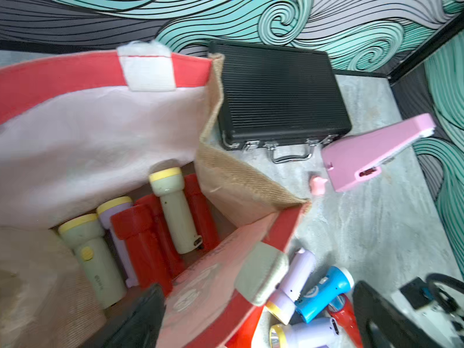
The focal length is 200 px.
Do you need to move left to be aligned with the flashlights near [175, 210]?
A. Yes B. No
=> A
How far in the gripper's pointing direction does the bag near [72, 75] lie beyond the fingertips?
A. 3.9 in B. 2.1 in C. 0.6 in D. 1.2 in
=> A
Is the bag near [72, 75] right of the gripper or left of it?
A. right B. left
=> B
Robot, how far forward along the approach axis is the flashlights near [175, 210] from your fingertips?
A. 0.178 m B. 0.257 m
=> A
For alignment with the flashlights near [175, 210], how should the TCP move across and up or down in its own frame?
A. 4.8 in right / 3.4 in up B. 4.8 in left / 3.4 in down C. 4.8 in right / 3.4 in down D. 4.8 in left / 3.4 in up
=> B
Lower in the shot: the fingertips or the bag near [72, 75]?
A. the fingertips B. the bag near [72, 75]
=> A
